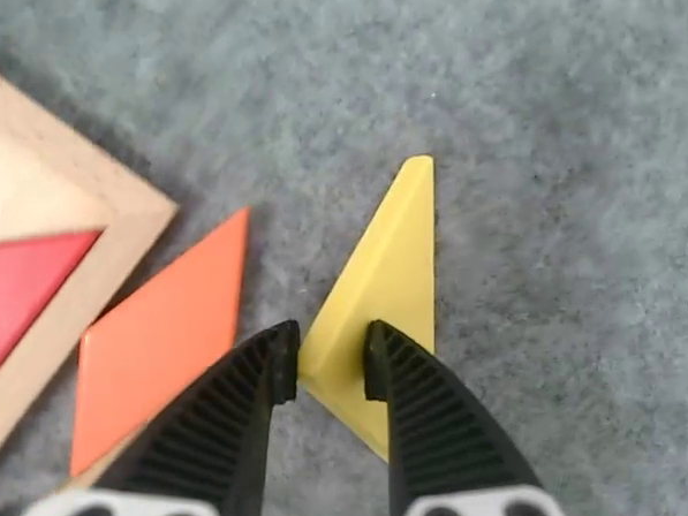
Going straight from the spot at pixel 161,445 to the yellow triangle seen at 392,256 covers 7.2 cm.
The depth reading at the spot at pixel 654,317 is 17.1 cm.
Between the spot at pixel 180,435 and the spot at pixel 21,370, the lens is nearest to the spot at pixel 180,435.
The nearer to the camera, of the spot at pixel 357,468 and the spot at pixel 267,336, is the spot at pixel 267,336.
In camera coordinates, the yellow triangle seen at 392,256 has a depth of 13.7 cm.
